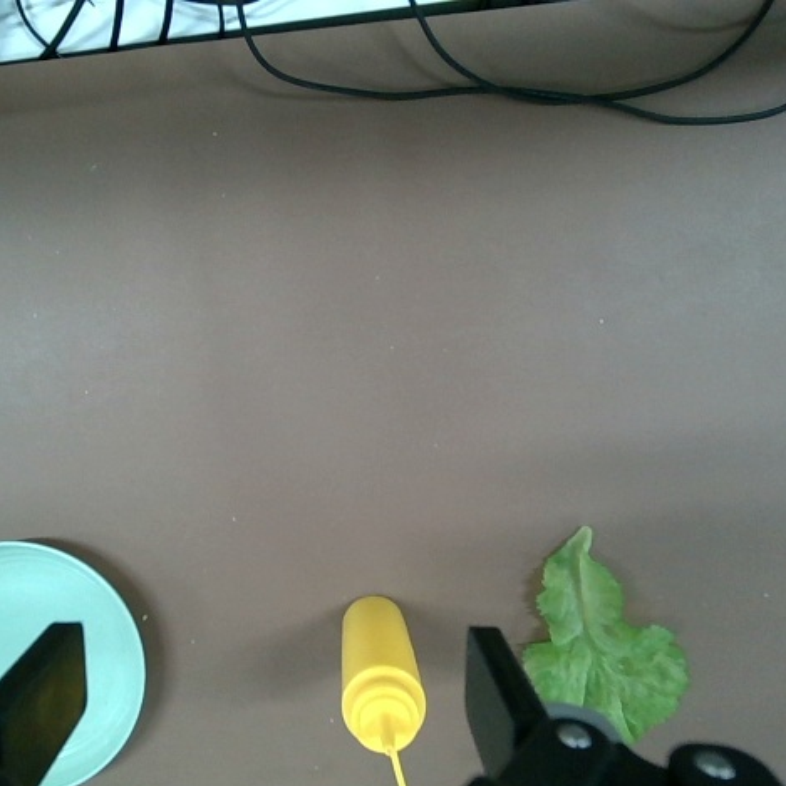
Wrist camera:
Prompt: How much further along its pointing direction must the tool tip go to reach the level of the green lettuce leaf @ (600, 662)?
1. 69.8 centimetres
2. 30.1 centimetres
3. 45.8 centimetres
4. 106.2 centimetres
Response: 2

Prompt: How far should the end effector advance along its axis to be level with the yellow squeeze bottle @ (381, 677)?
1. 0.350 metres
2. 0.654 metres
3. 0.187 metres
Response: 3

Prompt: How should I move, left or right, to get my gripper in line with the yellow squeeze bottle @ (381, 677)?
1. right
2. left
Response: 1

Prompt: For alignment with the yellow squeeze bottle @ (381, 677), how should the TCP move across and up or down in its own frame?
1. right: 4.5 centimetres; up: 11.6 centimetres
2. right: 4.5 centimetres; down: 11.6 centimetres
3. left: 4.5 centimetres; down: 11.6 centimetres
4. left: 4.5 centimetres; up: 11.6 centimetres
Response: 2

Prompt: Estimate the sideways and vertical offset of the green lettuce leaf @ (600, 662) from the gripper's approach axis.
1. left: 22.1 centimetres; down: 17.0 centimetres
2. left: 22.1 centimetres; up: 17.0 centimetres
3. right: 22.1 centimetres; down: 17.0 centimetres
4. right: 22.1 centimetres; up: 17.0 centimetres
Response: 3

